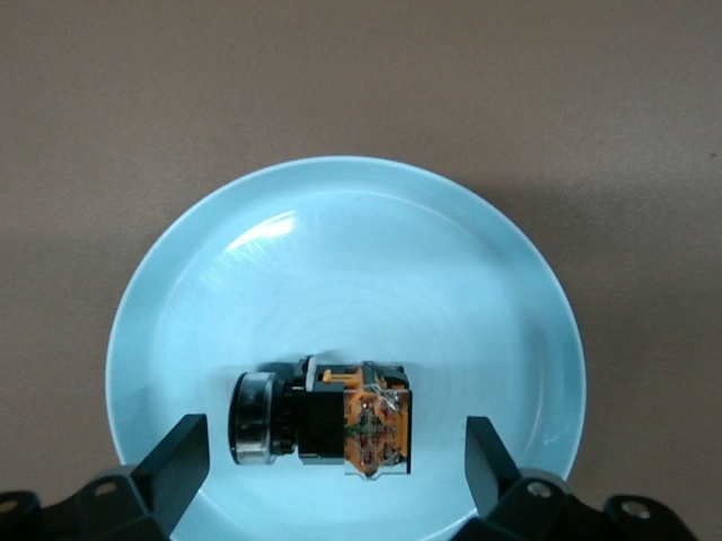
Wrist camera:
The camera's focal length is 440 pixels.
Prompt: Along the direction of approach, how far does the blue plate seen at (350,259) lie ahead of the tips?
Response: About 1.5 centimetres.

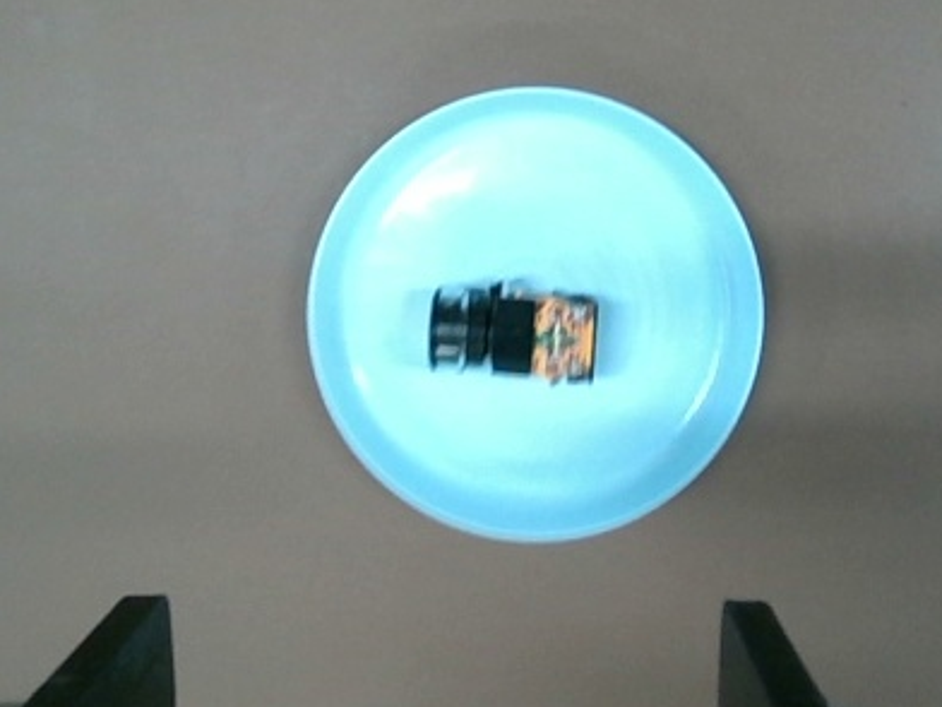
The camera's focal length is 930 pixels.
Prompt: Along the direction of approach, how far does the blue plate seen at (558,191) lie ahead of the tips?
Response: About 22.9 centimetres.

